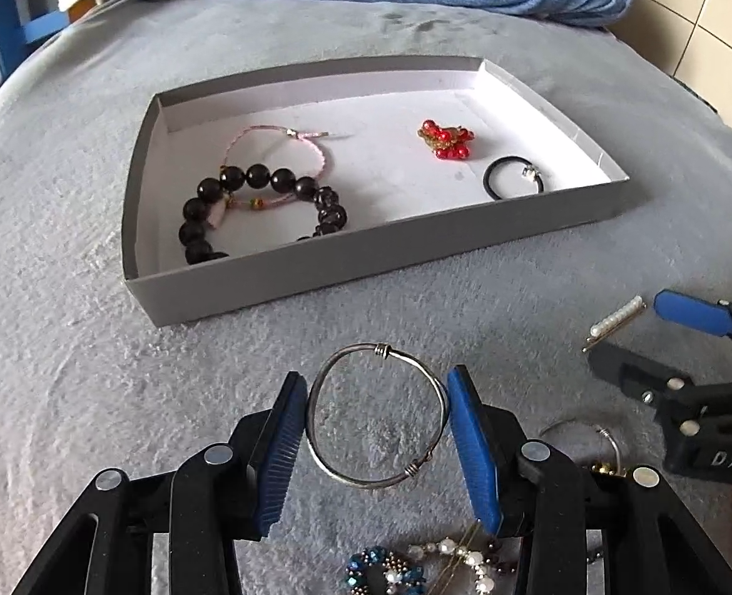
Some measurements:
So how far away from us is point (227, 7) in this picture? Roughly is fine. Approximately 0.51 m.
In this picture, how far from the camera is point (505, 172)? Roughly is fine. Approximately 0.25 m.
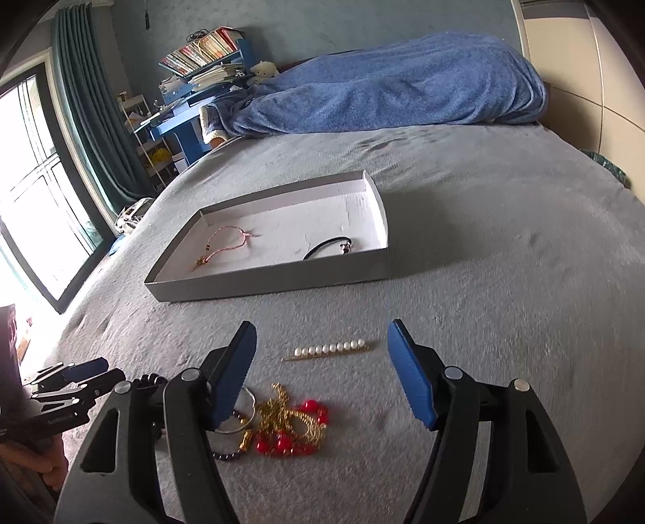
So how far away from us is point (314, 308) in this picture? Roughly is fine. Approximately 0.22 m.
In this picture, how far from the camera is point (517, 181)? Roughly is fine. Approximately 0.31 m.
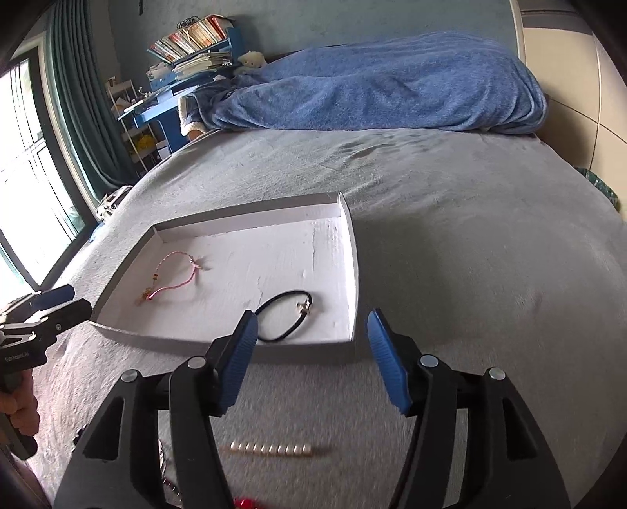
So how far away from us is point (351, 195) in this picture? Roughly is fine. Approximately 0.34 m.
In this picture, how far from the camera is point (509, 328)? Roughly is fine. Approximately 0.15 m.
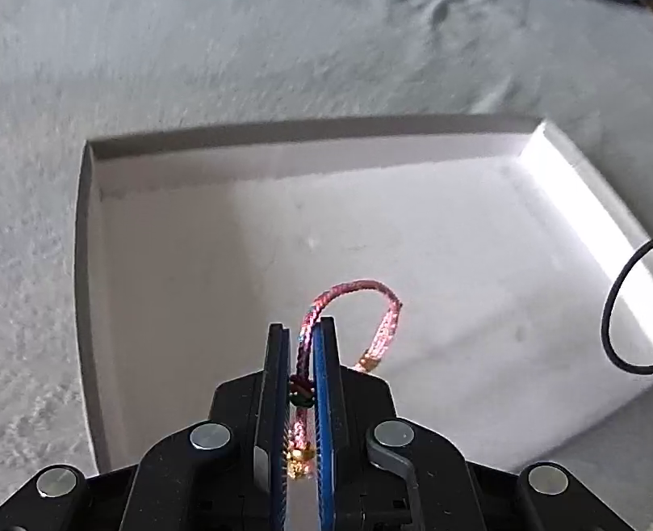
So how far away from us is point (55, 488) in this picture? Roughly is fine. Approximately 0.06 m.
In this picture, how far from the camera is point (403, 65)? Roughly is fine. Approximately 0.38 m.
